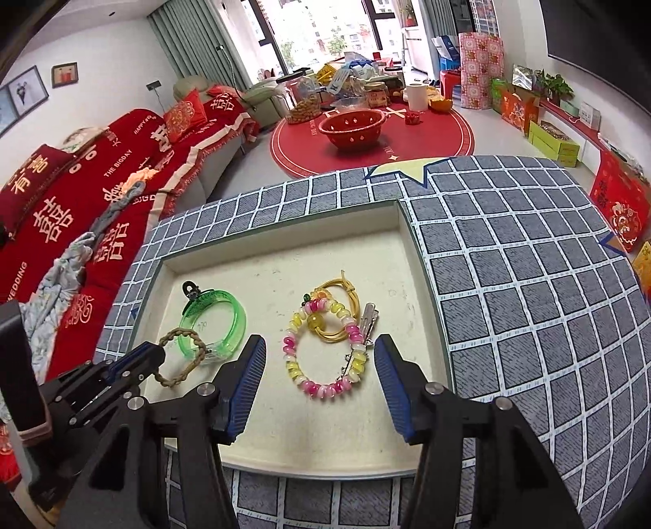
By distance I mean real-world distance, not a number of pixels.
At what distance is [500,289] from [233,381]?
0.20m

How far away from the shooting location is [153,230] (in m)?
0.42

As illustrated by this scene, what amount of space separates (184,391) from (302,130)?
896mm

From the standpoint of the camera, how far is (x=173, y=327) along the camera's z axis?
248 millimetres

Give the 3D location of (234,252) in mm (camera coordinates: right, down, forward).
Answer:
(-93, -28, 267)

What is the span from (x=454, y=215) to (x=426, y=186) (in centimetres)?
5.8

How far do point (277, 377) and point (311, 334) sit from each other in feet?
0.14

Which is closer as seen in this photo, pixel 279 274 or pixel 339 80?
pixel 279 274

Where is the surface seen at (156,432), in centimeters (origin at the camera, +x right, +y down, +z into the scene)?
(-5.6, 5.3, 6.1)

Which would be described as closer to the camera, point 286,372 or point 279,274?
point 286,372

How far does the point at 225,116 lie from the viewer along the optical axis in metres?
1.55

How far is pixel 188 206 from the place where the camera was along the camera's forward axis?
1.14 metres

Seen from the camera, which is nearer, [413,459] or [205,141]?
[413,459]

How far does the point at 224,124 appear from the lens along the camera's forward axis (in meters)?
1.49

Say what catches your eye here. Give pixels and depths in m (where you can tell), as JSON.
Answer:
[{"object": "brown braided bracelet", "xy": [183, 354]}, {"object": "round red table", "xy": [422, 144], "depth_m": 0.542}, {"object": "green plastic bangle", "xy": [220, 322]}, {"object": "white tray", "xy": [285, 444], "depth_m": 0.150}, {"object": "silver clip", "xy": [364, 326], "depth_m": 0.179}, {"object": "black hair clip", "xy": [190, 288]}]

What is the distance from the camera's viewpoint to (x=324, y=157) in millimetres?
620

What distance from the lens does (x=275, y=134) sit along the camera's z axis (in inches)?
34.14

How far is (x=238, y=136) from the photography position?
5.686 ft
